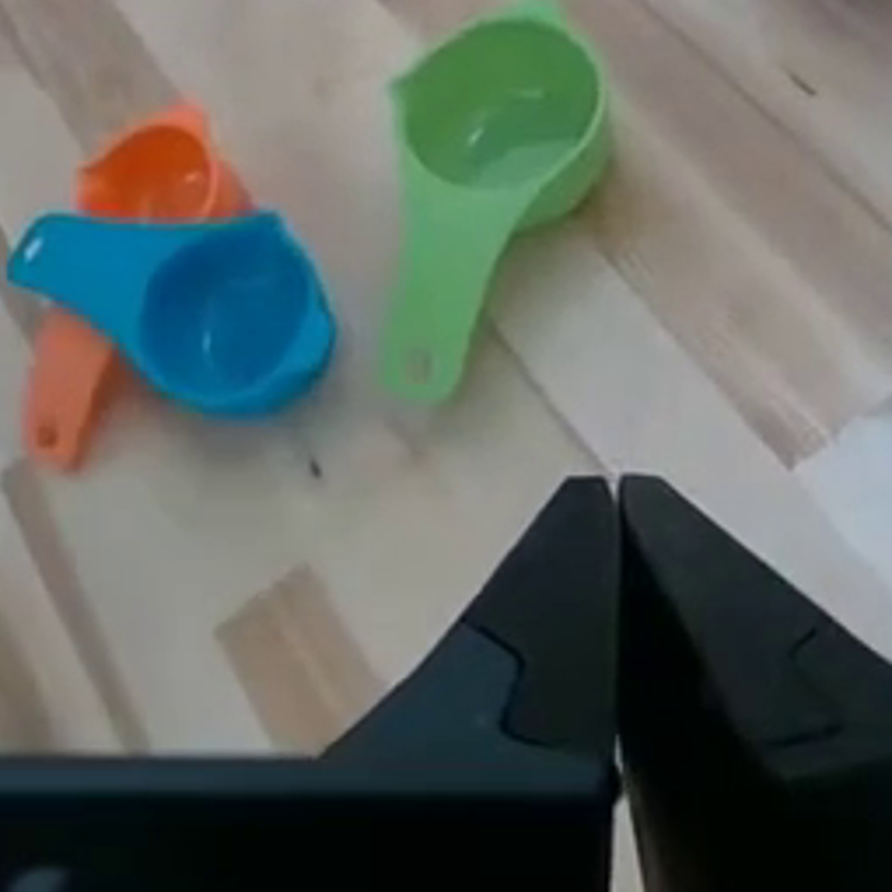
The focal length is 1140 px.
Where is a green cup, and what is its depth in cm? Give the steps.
Position in the image: (501, 99)
Endpoints: (403, 196), (577, 203)
Span in pixels = √((577 - 403)² + (203 - 196)²) = 174 px
True span ≈ 6.0 cm
Depth = focal length × true span / span in pixels = 1140 × 6.0 / 174 = 39.3 cm
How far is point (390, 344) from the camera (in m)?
0.365
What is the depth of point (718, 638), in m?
0.071
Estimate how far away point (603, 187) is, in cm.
40.4
